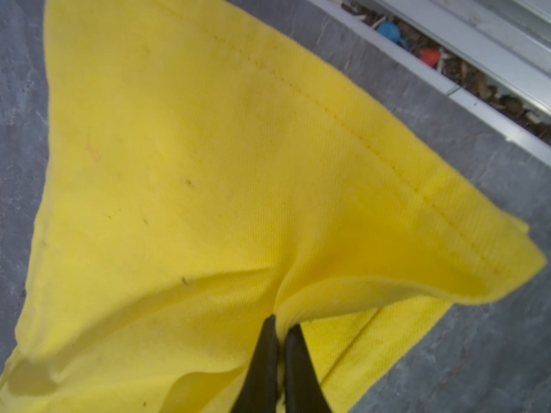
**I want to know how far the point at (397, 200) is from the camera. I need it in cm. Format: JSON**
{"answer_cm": 9.0}

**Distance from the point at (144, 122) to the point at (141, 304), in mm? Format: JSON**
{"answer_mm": 96}

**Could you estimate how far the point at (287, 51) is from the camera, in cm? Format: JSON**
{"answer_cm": 8.9}

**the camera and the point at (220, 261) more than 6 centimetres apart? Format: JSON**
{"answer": true}

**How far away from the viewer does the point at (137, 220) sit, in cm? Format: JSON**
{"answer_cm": 12.3}

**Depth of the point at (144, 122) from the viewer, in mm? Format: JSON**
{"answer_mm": 108}

